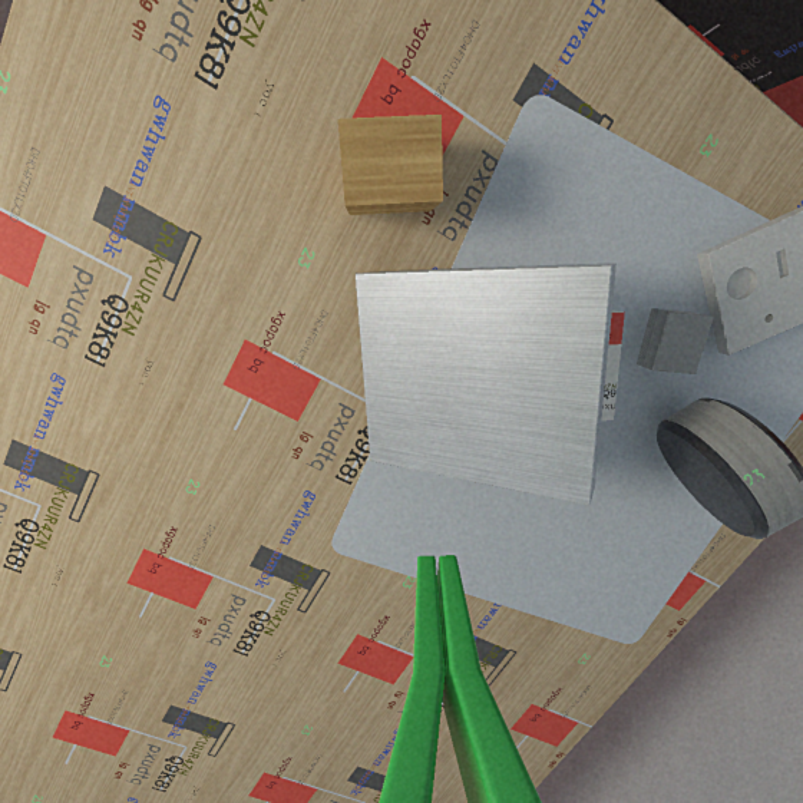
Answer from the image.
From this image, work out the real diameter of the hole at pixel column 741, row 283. 1.9 centimeters.
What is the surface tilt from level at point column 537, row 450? 33 deg.
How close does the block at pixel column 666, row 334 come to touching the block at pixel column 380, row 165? 15.5 centimeters.
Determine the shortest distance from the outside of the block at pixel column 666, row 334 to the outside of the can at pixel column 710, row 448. 1.5 centimeters.
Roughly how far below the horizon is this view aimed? 72 deg.
